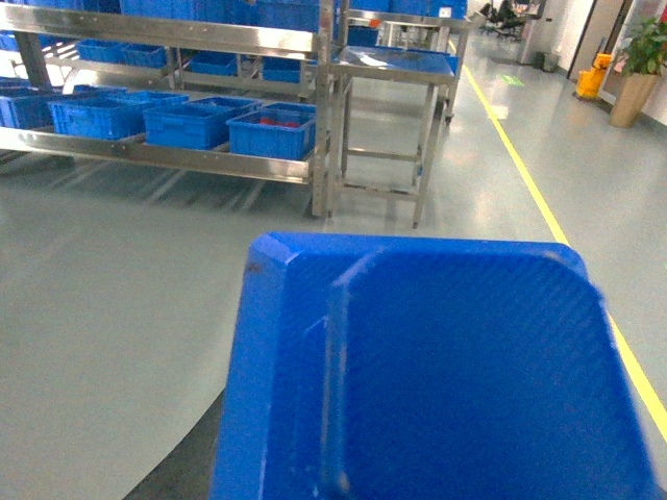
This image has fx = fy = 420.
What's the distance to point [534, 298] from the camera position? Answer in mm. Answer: Approx. 64 millimeters.
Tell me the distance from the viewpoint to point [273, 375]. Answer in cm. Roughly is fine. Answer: Approx. 7 centimeters.
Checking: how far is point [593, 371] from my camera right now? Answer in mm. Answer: Approx. 63 millimeters.
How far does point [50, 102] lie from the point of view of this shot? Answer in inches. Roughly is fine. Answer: Approx. 78 inches.
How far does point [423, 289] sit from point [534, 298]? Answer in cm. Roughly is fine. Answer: Approx. 2 centimeters.
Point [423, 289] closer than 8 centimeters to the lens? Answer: Yes.
